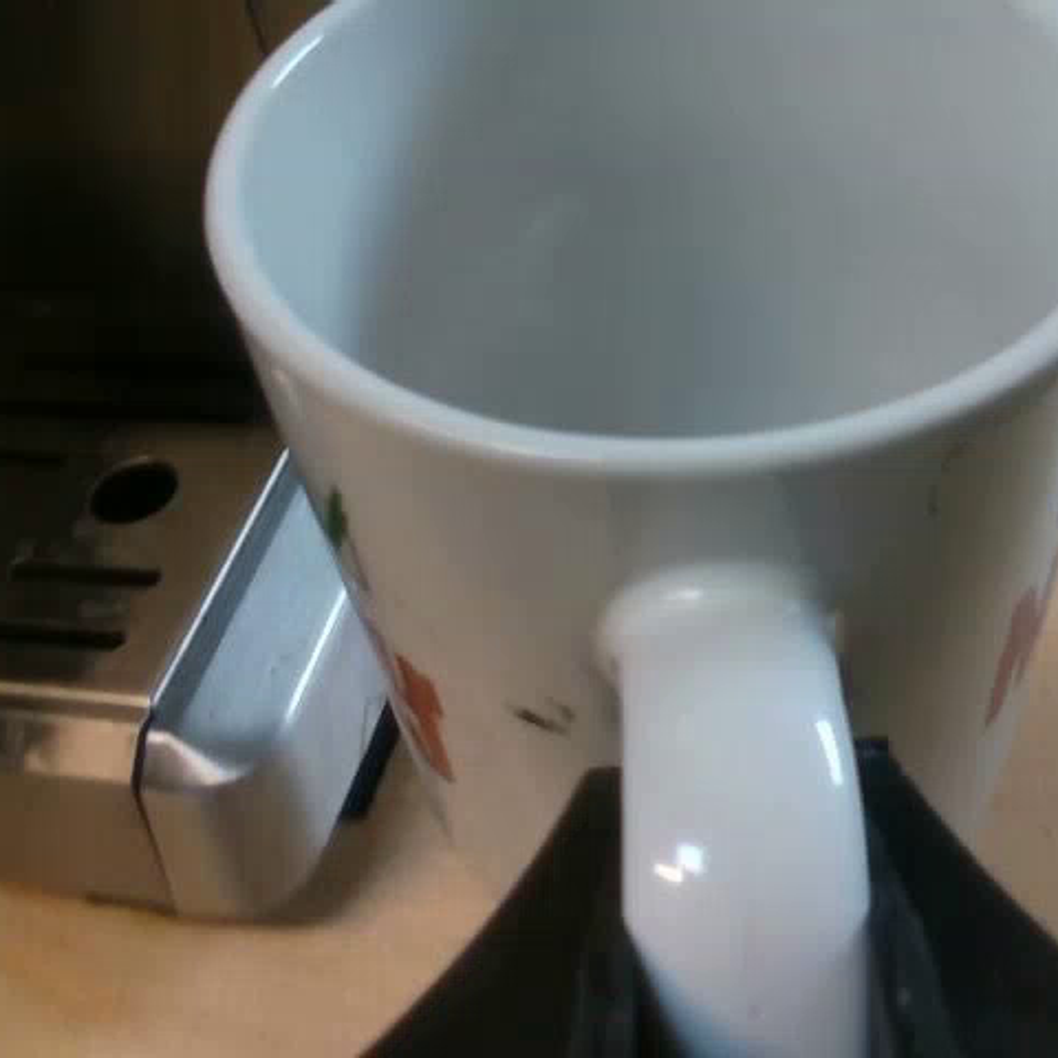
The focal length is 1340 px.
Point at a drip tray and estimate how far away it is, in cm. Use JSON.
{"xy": [232, 708], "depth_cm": 26.0}
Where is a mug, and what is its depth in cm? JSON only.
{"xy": [695, 422], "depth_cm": 18.6}
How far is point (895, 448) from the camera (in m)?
0.104
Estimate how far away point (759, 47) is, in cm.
15.3
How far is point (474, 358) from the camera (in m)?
0.169
